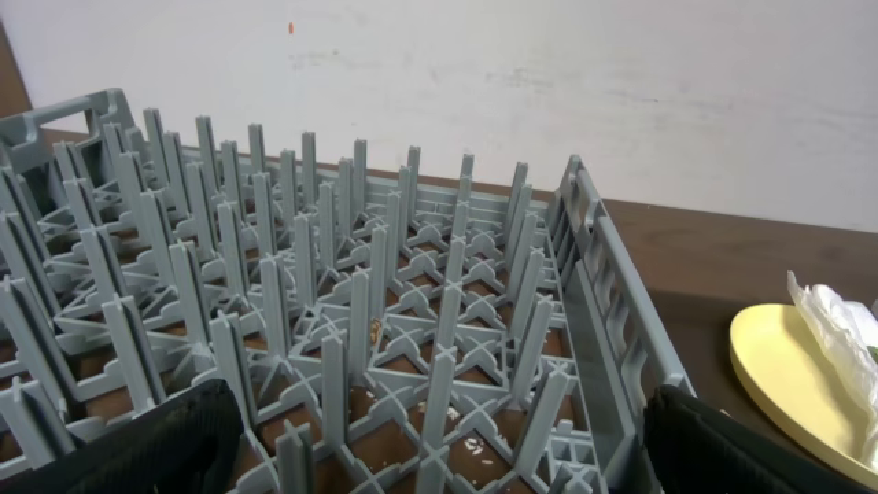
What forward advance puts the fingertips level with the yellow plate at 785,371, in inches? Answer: ~7.9 in.
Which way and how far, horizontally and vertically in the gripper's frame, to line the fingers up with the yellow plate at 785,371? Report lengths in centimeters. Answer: Right 27.1 cm, then down 16.9 cm.
